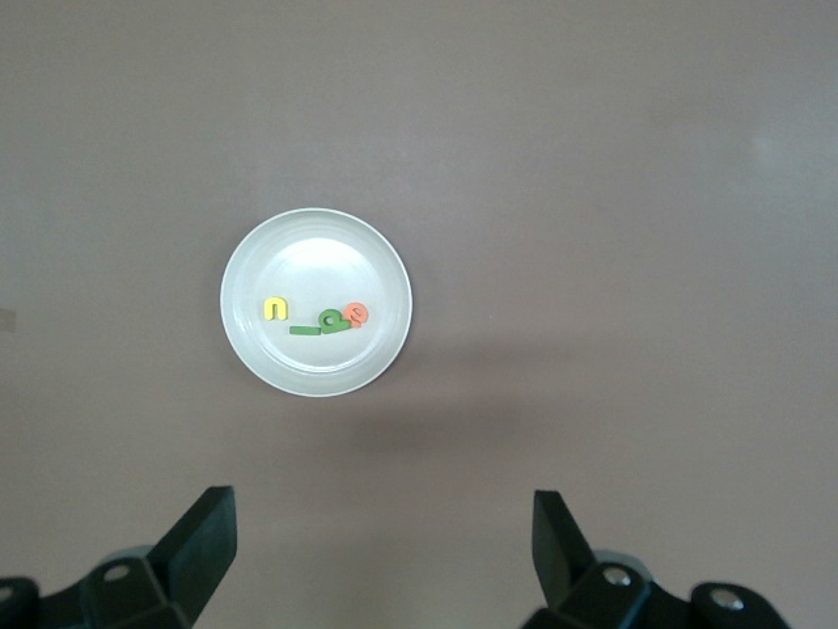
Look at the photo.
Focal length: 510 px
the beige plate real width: 19.8 cm
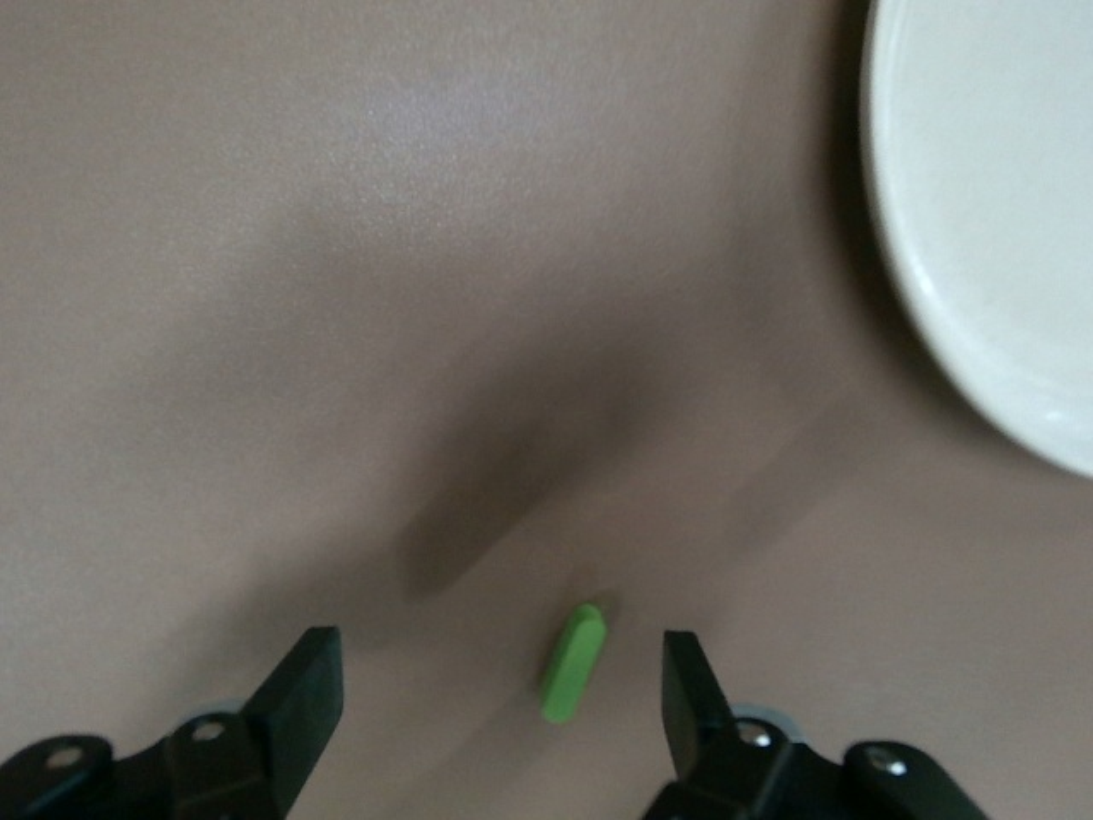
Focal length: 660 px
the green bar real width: 1.2 cm
